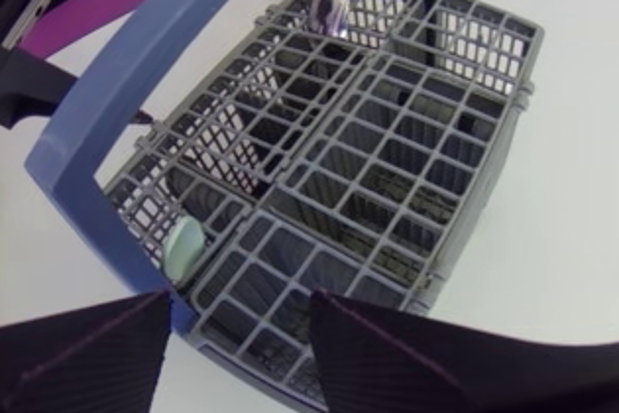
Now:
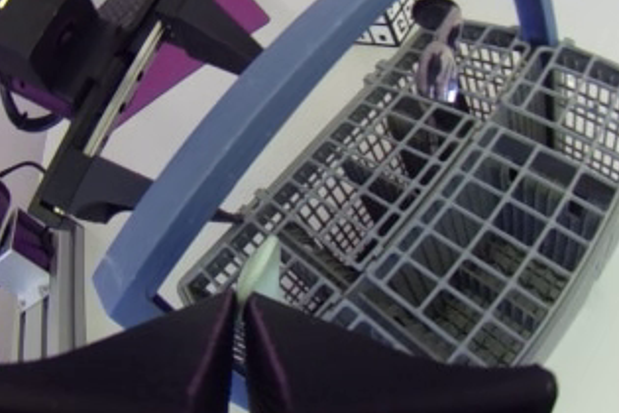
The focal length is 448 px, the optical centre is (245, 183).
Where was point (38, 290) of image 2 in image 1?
out of view
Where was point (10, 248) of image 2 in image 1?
out of view
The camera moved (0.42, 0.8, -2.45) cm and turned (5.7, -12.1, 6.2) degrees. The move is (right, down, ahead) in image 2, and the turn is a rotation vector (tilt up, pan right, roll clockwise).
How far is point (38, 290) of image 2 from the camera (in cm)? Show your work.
Same point in image 1: out of view, so can't triangulate
Depth by eye ≈ 42.0 cm
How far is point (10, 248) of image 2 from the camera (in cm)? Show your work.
Same point in image 1: out of view, so can't triangulate
Depth by eye ≈ 39.8 cm
